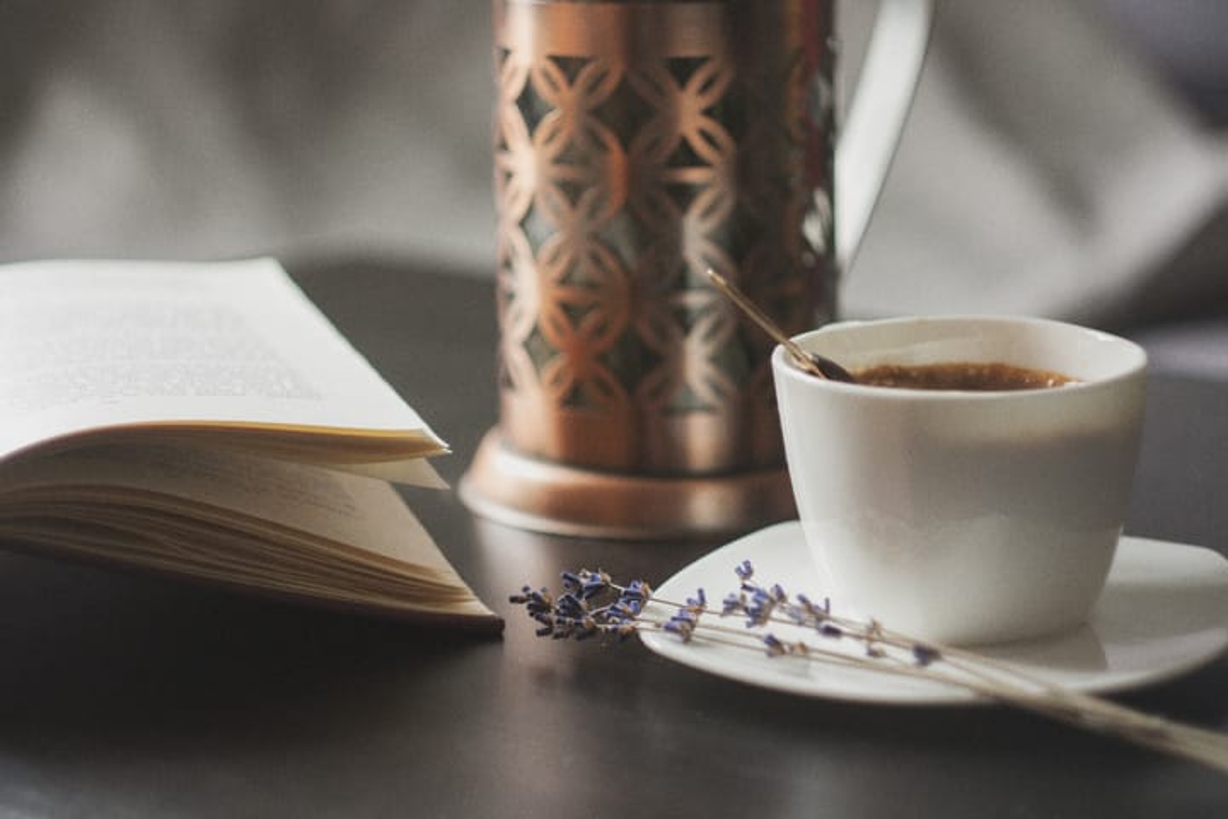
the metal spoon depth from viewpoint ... 65 cm.
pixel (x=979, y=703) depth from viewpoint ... 60 cm.
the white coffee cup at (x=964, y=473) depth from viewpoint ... 61 cm.
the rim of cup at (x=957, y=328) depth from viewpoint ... 68 cm.
